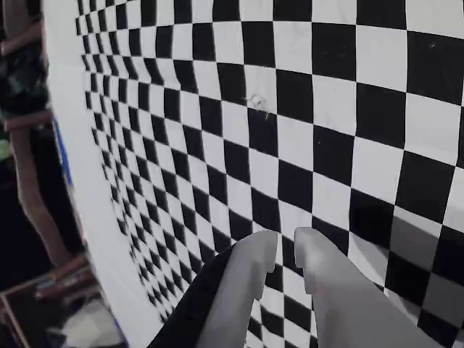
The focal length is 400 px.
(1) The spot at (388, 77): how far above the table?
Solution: Around 0.0 centimeters
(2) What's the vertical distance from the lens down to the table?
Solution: Around 11.3 centimeters
